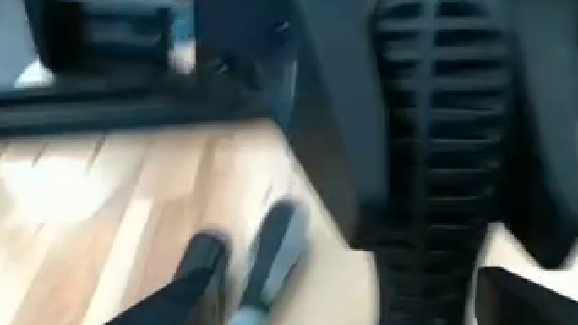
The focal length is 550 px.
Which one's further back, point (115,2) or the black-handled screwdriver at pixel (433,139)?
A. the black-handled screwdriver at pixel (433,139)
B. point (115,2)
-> B
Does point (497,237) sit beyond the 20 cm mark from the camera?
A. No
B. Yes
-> B
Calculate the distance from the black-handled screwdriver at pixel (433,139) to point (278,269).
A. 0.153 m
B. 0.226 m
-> B
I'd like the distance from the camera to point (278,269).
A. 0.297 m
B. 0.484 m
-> A
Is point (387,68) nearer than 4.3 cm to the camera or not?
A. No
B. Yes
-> A
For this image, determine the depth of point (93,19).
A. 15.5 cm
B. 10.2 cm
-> A
